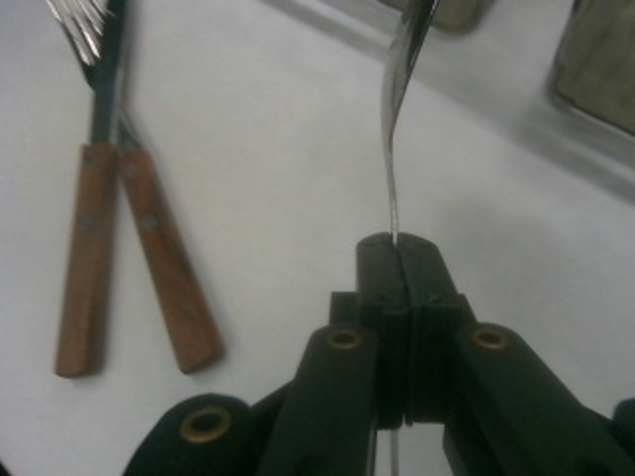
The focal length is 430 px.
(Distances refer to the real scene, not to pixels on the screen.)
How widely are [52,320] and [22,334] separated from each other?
14 millimetres

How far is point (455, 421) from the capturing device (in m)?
0.070

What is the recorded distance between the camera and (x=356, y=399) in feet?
0.190

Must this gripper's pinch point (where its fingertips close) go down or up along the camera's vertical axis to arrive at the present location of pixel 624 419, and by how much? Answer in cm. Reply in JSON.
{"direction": "down", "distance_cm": 1.7}

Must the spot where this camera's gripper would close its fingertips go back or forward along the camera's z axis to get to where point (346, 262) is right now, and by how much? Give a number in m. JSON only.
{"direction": "forward", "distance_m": 0.053}

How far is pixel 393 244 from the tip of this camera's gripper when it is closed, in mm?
5

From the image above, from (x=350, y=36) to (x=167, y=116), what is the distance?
9.0cm

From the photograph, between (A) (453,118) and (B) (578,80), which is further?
(A) (453,118)

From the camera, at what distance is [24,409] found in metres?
0.183

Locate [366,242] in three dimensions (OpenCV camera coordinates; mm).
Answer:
(13, 1, 115)

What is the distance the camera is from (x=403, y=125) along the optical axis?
0.564 ft

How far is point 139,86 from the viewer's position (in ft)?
0.697

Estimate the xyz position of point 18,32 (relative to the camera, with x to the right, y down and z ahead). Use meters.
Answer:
(-0.159, -0.110, 0.244)

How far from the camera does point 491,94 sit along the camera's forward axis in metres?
0.166

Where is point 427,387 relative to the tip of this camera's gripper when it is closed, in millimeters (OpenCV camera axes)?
(1, 21, -34)

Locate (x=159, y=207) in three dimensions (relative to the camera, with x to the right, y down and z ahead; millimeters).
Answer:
(-63, -13, 181)

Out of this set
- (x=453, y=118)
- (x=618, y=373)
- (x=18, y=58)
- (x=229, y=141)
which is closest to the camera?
(x=618, y=373)

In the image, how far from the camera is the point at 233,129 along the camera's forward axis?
0.631 ft

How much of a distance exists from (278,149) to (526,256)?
0.351 ft

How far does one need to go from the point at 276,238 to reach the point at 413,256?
8.4 cm

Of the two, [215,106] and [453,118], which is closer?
[453,118]

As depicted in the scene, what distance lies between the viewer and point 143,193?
18.3 cm

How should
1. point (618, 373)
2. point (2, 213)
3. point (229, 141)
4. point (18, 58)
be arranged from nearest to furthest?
1. point (618, 373)
2. point (229, 141)
3. point (2, 213)
4. point (18, 58)

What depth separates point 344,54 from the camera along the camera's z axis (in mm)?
188

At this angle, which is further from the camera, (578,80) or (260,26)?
(260,26)

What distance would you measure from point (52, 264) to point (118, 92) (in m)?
0.083

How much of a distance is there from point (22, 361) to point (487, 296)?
18.8 centimetres
